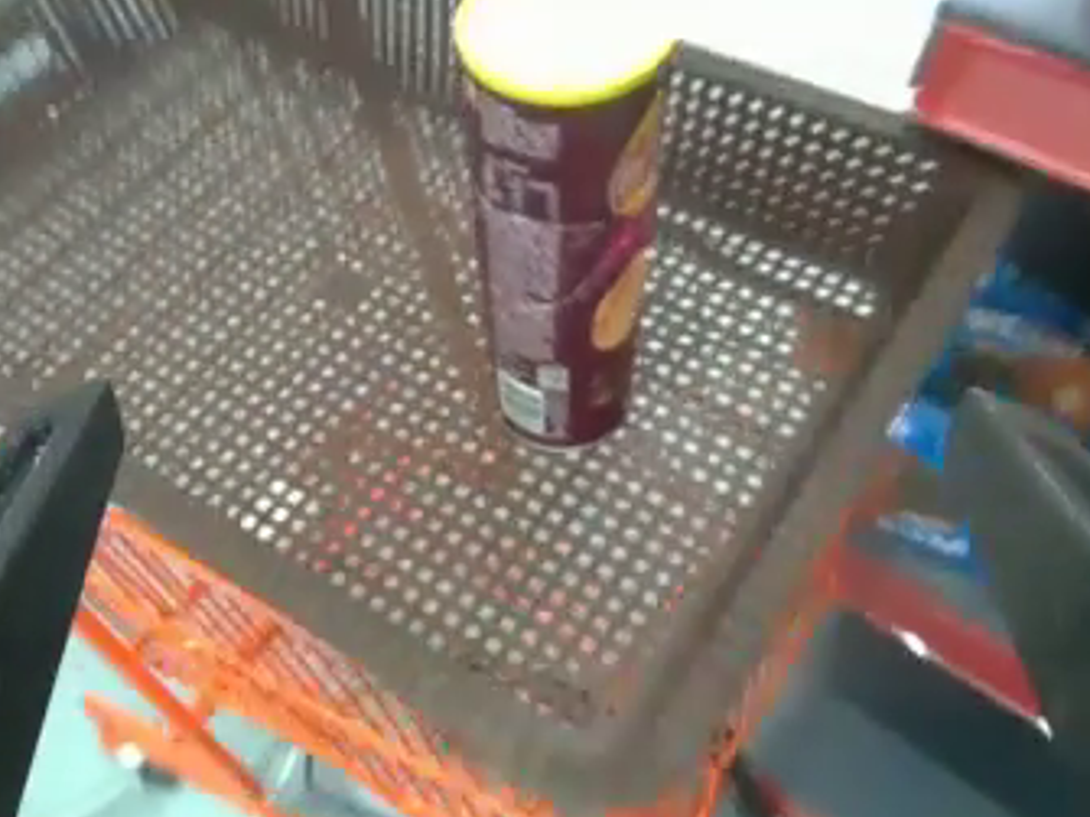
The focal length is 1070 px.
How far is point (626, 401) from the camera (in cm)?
48.2
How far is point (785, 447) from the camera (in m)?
0.488
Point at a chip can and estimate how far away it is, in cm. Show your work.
Position in the image: (567, 209)
Edge pixels: (476, 206), (654, 225)
Size in pixels = √((654 - 476)² + (225 - 206)²) = 179 px
Actual size ≈ 6.4 cm
Depth = focal length · actual size / size in pixels = 1070 · 6.4 / 179 = 38.3 cm
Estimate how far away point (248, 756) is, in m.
1.143
